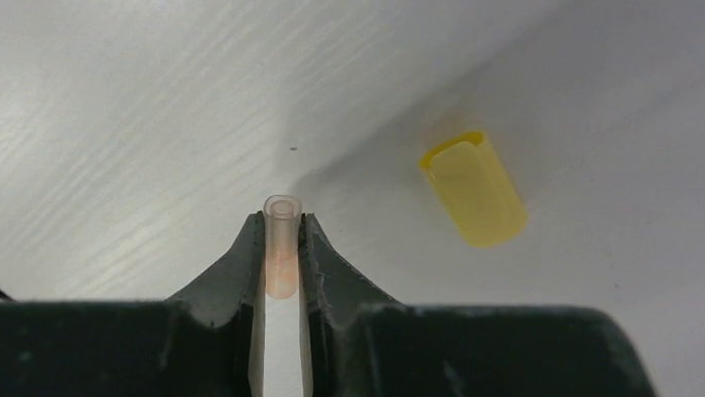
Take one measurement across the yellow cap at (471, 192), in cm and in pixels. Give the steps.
Real size ≈ 2.2 cm
Edges: (446, 207), (506, 173)
Size in pixels = √((506 - 446)² + (207 - 173)²) = 69 px
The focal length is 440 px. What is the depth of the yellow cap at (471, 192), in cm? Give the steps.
Distance = focal length × real size / size in pixels = 440 × 2.2 / 69 = 14.0 cm
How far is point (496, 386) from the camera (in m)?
0.031
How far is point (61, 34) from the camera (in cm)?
15.2
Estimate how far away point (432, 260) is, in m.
0.177
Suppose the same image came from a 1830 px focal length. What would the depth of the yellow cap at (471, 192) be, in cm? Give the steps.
Distance = focal length × real size / size in pixels = 1830 × 2.2 / 69 = 58.3 cm
